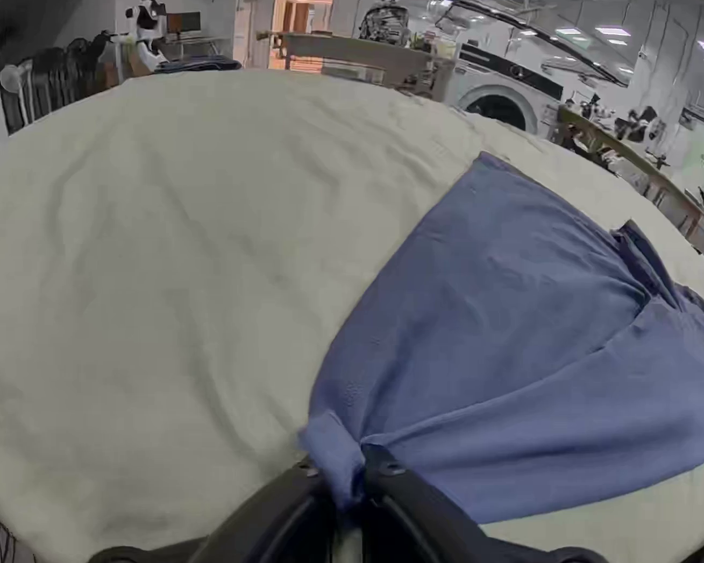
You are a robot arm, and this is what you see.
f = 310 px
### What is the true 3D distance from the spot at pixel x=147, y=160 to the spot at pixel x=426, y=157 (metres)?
Around 0.305 metres.

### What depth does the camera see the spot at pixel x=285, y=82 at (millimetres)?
Around 623 millimetres.

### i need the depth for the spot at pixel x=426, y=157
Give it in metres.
Around 0.348 metres.

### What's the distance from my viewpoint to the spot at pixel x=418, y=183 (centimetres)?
Around 28.5 centimetres.

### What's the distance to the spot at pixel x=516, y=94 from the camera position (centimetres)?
Around 123.2 centimetres.

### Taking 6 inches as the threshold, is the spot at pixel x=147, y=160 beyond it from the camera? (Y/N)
Y.

